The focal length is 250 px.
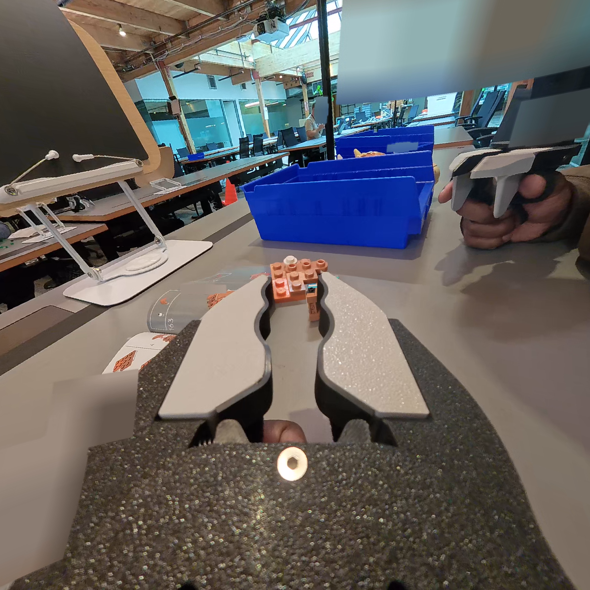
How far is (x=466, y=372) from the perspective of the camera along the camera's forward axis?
0.623 feet

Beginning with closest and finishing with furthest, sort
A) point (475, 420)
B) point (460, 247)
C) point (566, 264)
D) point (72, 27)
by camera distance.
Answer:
point (475, 420) < point (566, 264) < point (460, 247) < point (72, 27)

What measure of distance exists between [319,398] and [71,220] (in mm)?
2144

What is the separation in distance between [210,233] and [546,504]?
613mm

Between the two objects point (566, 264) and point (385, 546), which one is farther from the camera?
point (566, 264)

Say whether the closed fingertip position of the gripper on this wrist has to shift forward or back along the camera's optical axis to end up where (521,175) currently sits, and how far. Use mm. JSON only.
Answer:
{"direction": "forward", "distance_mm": 97}

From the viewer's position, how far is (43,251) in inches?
48.22

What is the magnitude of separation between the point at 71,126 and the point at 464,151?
165.7 cm

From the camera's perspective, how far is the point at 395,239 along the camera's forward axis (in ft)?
1.191

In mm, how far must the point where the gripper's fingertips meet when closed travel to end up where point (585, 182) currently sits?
382

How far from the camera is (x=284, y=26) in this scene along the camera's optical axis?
15.619ft

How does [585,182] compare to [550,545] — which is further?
[585,182]

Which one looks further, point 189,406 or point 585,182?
point 585,182

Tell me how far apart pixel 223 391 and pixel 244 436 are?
0.048ft

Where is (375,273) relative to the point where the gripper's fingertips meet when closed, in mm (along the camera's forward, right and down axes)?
(183, 106, -20)

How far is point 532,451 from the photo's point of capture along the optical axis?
0.143 m

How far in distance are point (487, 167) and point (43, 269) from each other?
1.856 metres

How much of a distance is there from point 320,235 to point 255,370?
0.368 m

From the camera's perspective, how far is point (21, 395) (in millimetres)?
239

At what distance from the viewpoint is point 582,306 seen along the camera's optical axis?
0.227 metres

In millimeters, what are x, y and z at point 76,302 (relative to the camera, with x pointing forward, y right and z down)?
(386, -340, 12)

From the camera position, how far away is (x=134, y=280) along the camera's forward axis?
0.415 meters

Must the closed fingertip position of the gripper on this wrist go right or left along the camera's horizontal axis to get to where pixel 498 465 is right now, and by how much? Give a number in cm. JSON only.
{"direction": "right", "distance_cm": 4.4}

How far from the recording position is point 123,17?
4.478 metres

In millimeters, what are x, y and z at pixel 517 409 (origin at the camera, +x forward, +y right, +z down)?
(163, 146, 75)

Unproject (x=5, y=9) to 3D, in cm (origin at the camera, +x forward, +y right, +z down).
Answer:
(34.5, -40.2, -39.7)

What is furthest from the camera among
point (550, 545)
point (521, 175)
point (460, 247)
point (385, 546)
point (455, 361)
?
point (460, 247)
